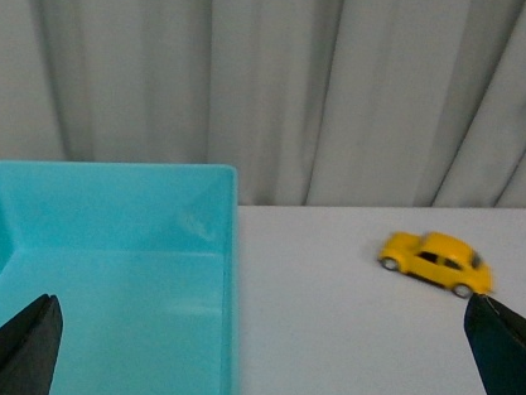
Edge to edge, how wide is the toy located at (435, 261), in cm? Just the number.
4.9
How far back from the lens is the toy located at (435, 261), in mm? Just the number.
480
